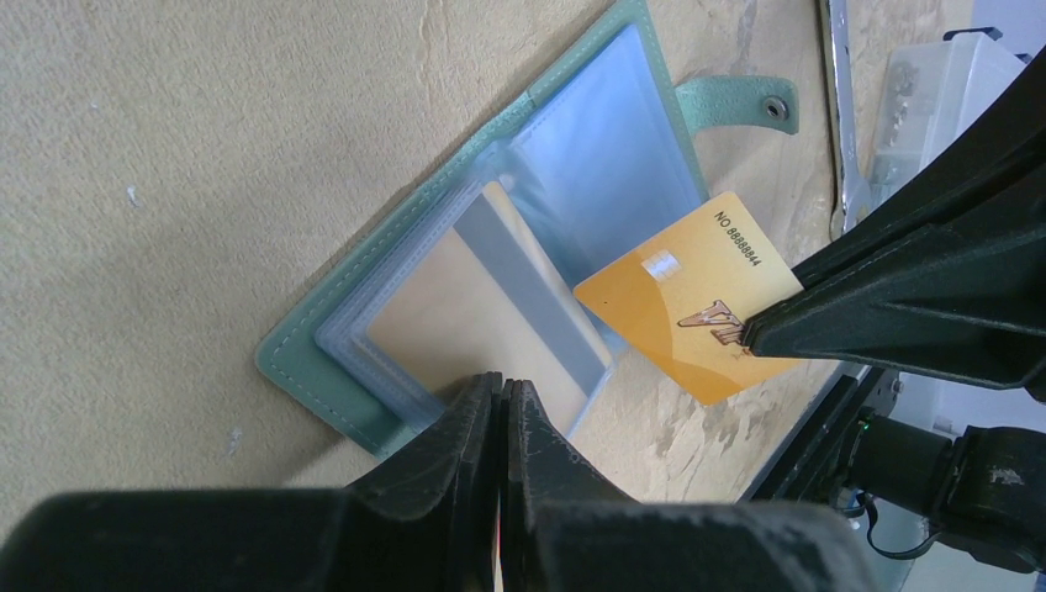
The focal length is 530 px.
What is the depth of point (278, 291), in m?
0.125
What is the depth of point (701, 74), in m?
0.213
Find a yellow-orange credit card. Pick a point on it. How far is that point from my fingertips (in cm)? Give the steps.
Where the fingertips would meet: at (503, 386), depth ≈ 14.8 cm
Yellow-orange credit card: at (677, 295), depth ≈ 16.3 cm
Forward = object depth − fingertip depth = 16.3 − 14.8 = 1.5 cm
Right of the fingertips ≈ 5.3 cm
Down from the fingertips ≈ -2.5 cm
Total distance = √(forward² + right² + down²) = √(1.5² + 5.3² + (-2.5)²) = 6.0 cm
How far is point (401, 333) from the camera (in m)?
0.132
